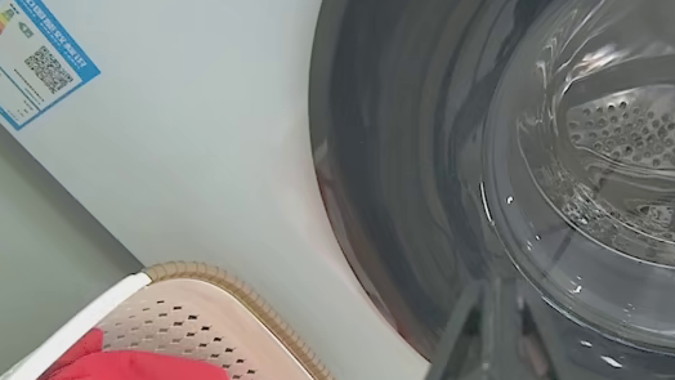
**Question:** So how far away from us is the surface at x=215, y=209 in this picture?
[A] 94.0 centimeters
[B] 349.6 centimeters
[C] 48.8 centimeters
[D] 181.3 centimeters
**Answer:** C

**Question:** How far is the surface at x=603, y=19 from me, looking through this camera?
[A] 34.3 centimeters
[B] 69.9 centimeters
**Answer:** A

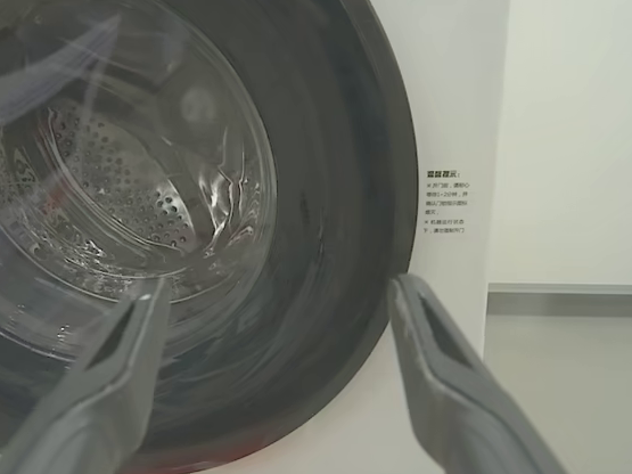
**Question:** So how far away from us is the surface at x=376, y=170 in this picture?
[A] 106.2 centimeters
[B] 37.9 centimeters
[C] 177.8 centimeters
[D] 63.5 centimeters
**Answer:** B

**Question:** How far is the surface at x=396, y=239 from me, looking through this camera?
[A] 18.1 centimeters
[B] 39.4 centimeters
[C] 8.3 centimeters
**Answer:** B

